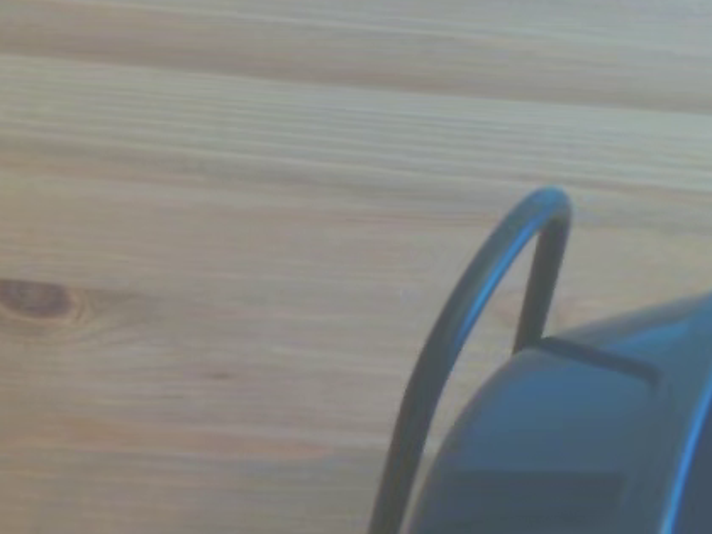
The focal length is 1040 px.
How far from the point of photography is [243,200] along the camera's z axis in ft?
1.07

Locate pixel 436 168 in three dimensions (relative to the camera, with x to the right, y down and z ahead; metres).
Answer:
(0.026, -0.032, 0.339)

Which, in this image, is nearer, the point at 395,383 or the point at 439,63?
the point at 395,383

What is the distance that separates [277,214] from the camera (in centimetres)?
32.3

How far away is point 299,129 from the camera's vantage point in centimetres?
34.9

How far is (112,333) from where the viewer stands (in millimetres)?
288

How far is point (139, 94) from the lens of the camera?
0.36 meters

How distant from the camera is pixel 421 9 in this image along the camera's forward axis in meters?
0.40

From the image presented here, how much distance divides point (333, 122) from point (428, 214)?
52 mm

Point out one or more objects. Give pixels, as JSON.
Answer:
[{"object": "wire stand", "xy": [461, 336]}]

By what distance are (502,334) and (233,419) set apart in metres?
0.08

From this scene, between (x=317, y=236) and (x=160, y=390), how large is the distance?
0.07 metres

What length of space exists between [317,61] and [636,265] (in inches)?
5.28

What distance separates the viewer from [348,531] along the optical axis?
0.826 ft

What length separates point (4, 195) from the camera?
0.32 metres

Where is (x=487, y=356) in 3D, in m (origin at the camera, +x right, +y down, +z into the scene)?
(0.036, 0.025, 0.287)

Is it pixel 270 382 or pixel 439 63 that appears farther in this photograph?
pixel 439 63
